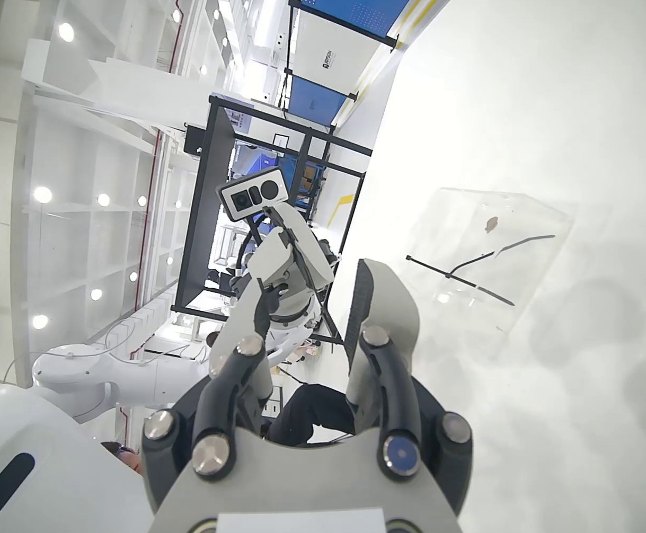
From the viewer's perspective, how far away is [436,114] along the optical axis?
348mm

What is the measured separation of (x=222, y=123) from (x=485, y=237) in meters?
0.851

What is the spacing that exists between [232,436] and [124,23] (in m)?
3.888

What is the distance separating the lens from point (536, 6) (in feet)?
0.690

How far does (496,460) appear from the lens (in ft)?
0.577

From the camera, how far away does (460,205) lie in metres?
0.271

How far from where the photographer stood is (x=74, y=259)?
278.7cm

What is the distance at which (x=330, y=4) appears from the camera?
132.1cm

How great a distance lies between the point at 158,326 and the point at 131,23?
3592 mm

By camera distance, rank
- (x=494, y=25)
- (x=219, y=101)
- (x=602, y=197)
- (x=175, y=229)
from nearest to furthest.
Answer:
1. (x=602, y=197)
2. (x=494, y=25)
3. (x=219, y=101)
4. (x=175, y=229)

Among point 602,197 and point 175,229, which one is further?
point 175,229

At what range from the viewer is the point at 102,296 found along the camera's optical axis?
3.296 m

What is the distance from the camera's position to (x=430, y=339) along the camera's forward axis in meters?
0.271

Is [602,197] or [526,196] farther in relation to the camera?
[526,196]

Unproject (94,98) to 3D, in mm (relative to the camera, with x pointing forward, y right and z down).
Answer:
(2040, -1951, -1428)

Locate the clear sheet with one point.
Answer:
(495, 254)

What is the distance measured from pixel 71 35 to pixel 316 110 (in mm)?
2308

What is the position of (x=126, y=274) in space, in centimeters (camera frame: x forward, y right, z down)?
(359.8, -276.5, 10.4)
